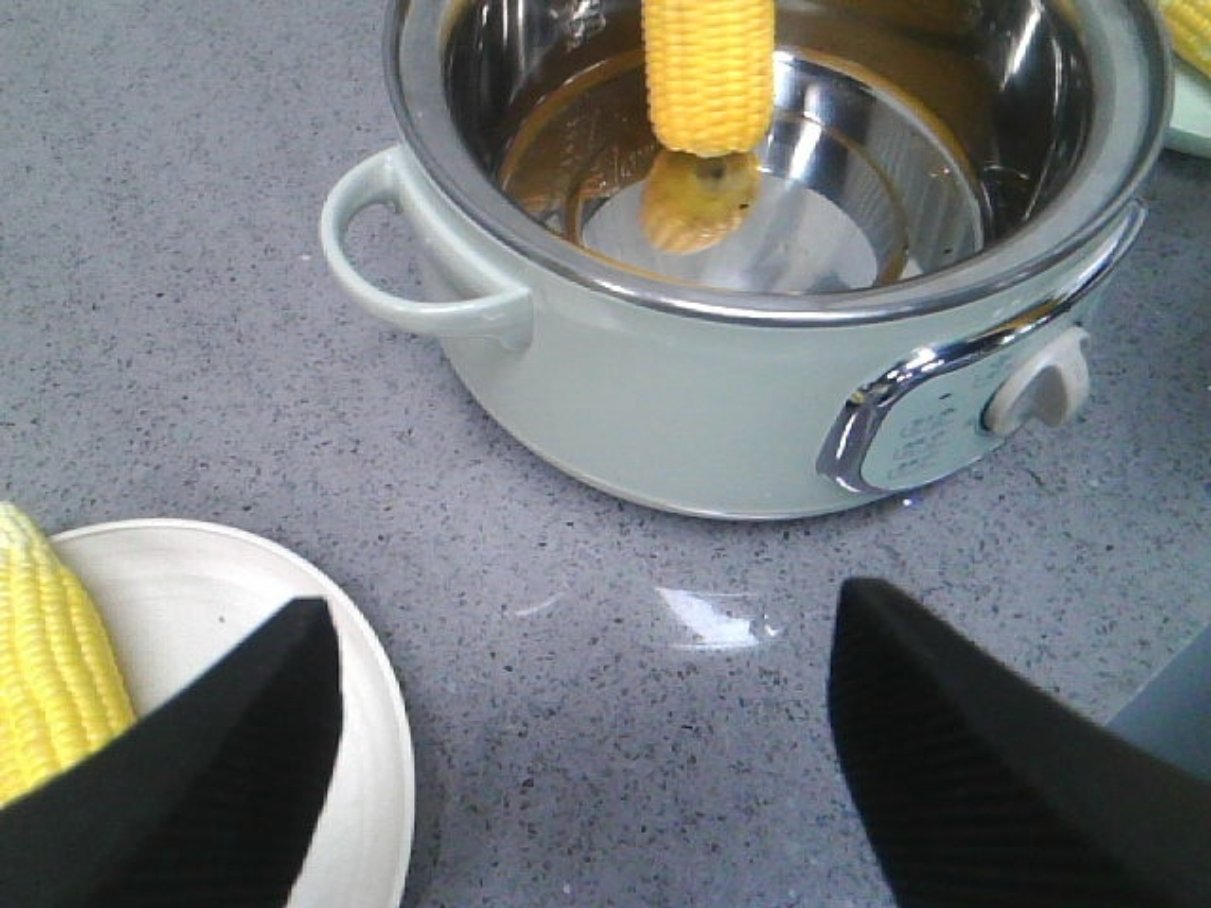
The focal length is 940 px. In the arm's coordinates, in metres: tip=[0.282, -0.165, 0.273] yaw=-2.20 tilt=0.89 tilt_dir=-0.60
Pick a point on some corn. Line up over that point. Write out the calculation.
Corn: pixel (708, 48)
Going straight down, the gripper lands at: (589, 828)
Gap right in the picture ≈ 0.037 m
Gap up in the picture ≈ 0.202 m
Picture right, in the arm's axes = (cos(yaw), sin(yaw)) = (cos(-2.20), sin(-2.20)) = (-0.589, -0.808)
Picture up, in the arm's axes = (-sin(yaw), cos(yaw)) = (0.808, -0.589)
Move = gap right × picture right + gap up × picture up = 0.037 × (-0.589, -0.808) + 0.202 × (0.808, -0.589) = (0.141, -0.149) m
New position = tip + move = (0.282, -0.165) + (0.141, -0.149) = (0.423, -0.314) m
Length of the move = √(0.141² + (-0.149)²) = 0.205 m
Lined up already (within 0.02 m)? 0.205 ≥ 0.02, so no
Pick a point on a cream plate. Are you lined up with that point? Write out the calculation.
Cream plate: pixel (182, 587)
Going straight down, the gripper lands at: (589, 828)
Gap right in the picture ≈ -0.143 m
Gap up in the picture ≈ 0.077 m
Picture right, in the arm's axes = (cos(yaw), sin(yaw)) = (cos(-2.20), sin(-2.20)) = (-0.589, -0.808)
Picture up, in the arm's axes = (-sin(yaw), cos(yaw)) = (0.808, -0.589)
Move = gap right × picture right + gap up × picture up = -0.143 × (-0.589, -0.808) + 0.077 × (0.808, -0.589) = (0.146, 0.070) m
New position = tip + move = (0.282, -0.165) + (0.146, 0.070) = (0.428, -0.095) m
Length of the move = √(0.146² + 0.070²) = 0.162 m
Lined up (within 0.02 m)? 0.162 ≥ 0.02, so no
